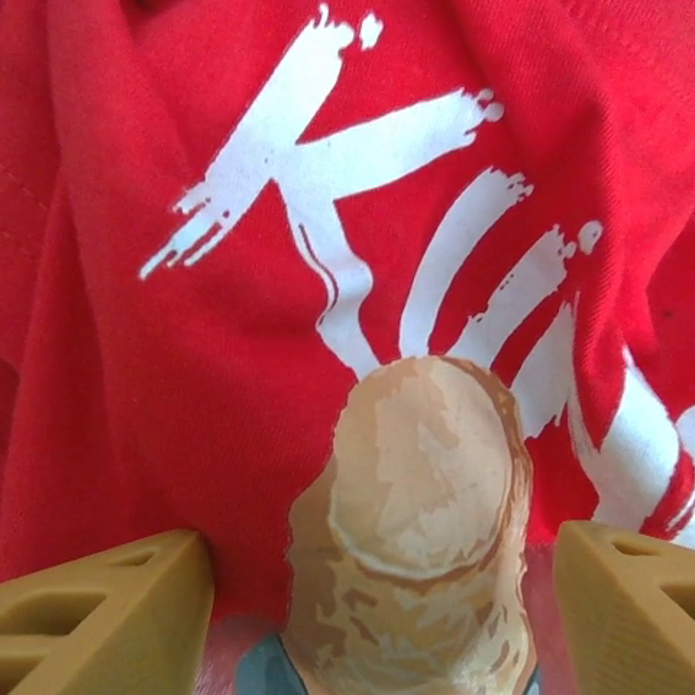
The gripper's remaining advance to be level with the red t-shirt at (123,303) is 0.011 metres.
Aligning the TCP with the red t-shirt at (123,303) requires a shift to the left.
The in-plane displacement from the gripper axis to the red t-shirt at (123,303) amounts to 0.039 metres left and 0.040 metres up.
